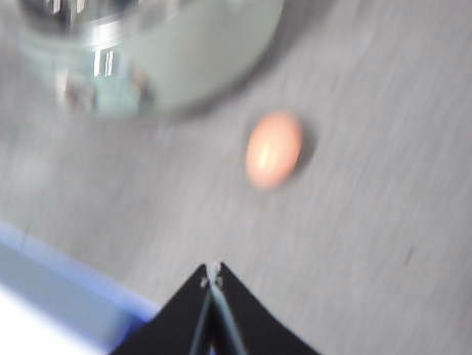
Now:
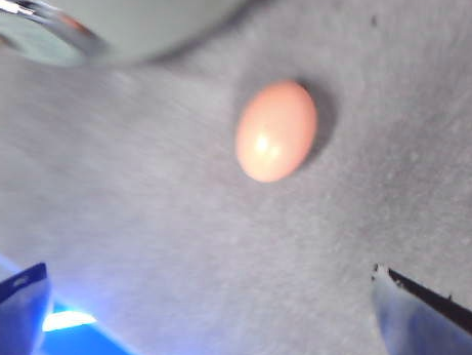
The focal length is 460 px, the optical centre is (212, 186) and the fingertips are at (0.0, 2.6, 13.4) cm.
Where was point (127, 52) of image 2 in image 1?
[175, 99]
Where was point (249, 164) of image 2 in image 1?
[256, 170]
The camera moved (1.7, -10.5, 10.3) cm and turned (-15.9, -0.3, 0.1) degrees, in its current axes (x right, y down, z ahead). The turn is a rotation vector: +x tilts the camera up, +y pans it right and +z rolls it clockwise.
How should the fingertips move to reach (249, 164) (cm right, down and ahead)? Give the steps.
Same point in image 1: (256, 170)
Lens distortion: small
Corrected for the turn = (256, 170) rotated by (15.9, 0.3, -0.1) degrees = (261, 37)
Parallax in y = 37 - 164 = -127 px
Pixels from centre = 37 - 186 = -149 px
Depth = (focal length · move down - pixels from centre · move ahead) / parallax = (460 · (-10.5) - (-149) · 10.3) / (-127) = (-4830 - (-1534.7)) / (-127) = -3295.3 / (-127) = 25.9 cm
Right of the camera = (x - centre x) · depth / focal length = (249 - 212) · 25.9 / 460 = 2.1 cm
Down from the camera = (y - centre y) · depth / focal length = (164 - 186) · 25.9 / 460 = -1.2 cm
From the fingertips = (right, down, depth) - fingertips = (2.1, -1.2, 25.9) - (0.0, 2.6, 13.4) = (2.1, -3.8, 12.5) cm
Would the fingertips close on that exact spot? no
